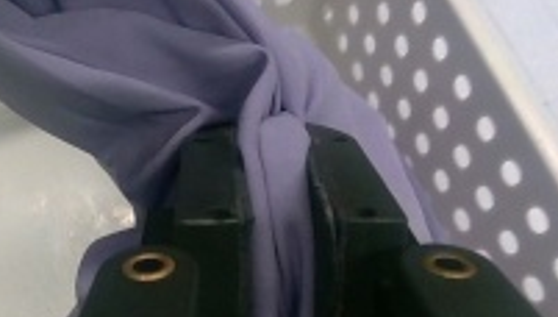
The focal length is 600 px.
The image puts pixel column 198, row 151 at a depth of 10.9cm.
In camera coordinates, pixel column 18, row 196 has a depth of 22.3cm.
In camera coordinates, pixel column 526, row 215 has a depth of 17.0cm.
